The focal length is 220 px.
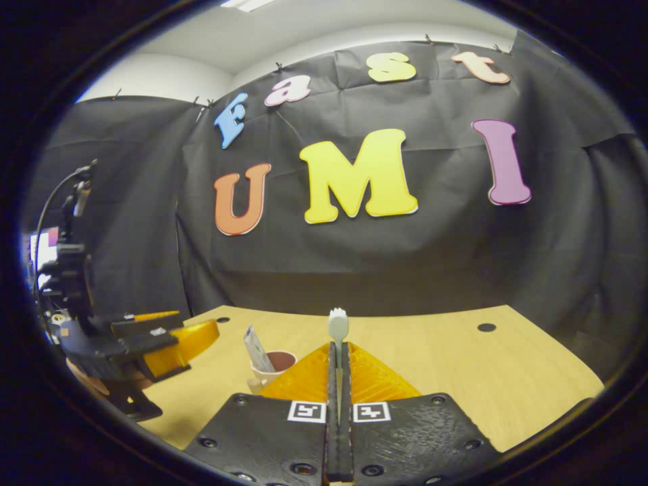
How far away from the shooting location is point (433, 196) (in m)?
0.528

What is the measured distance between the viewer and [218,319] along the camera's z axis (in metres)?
0.673

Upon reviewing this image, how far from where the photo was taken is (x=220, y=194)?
0.877m

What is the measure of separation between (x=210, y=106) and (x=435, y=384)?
73.69 inches

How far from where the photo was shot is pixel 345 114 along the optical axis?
2.162 feet

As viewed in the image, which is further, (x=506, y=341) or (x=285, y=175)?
(x=285, y=175)

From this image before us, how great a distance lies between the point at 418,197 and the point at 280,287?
21.56 inches

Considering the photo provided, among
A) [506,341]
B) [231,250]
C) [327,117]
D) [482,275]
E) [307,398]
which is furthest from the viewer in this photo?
[231,250]

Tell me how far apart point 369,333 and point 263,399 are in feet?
1.651

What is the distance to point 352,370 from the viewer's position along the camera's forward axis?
10.1 cm

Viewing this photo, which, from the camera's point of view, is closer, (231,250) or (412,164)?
(412,164)

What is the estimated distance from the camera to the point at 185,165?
1065mm

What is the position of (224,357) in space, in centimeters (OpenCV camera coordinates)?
(-24.4, 30.2, 41.1)

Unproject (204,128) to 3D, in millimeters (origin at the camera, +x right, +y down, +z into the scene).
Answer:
(-784, -825, 1048)

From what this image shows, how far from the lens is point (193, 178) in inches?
39.49

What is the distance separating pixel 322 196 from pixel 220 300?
0.662 m

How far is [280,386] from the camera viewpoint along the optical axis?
0.276 ft

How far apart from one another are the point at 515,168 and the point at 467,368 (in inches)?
23.24

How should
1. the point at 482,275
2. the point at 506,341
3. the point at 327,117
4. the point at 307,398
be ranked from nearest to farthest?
1. the point at 307,398
2. the point at 506,341
3. the point at 482,275
4. the point at 327,117

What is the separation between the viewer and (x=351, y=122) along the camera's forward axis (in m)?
0.647

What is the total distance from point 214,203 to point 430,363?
1.025m

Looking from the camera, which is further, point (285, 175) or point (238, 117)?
point (238, 117)

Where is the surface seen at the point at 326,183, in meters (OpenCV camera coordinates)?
(0.005, -0.215, 0.677)
